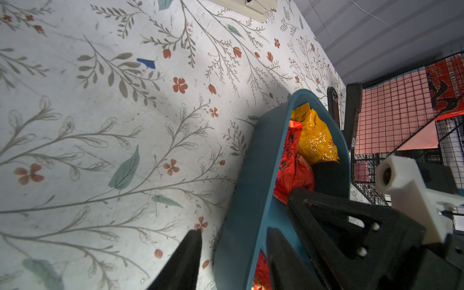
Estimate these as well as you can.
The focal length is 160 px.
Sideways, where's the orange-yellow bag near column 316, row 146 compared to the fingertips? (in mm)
With respect to the gripper tips, the lateral displacement of the orange-yellow bag near column 316, row 146 is 118 mm to the right.
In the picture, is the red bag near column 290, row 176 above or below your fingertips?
The red bag near column 290, row 176 appears above the fingertips in the picture.
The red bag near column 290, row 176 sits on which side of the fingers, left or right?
Relative to the end effector, the red bag near column 290, row 176 falls on the right.
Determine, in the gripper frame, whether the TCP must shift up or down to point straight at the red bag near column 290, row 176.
For pointing at the red bag near column 290, row 176, the required vertical shift in the gripper's own frame is down.
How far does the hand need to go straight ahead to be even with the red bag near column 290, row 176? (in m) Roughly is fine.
In the gripper's forward direction, the gap from the tips to the red bag near column 290, row 176 measures 0.08 m.
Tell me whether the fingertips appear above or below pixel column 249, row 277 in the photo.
The fingertips appear above pixel column 249, row 277 in the photo.
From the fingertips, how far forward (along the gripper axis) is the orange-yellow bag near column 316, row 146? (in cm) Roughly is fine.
The fingertips would draw even with the orange-yellow bag near column 316, row 146 after a forward move of 14 cm.
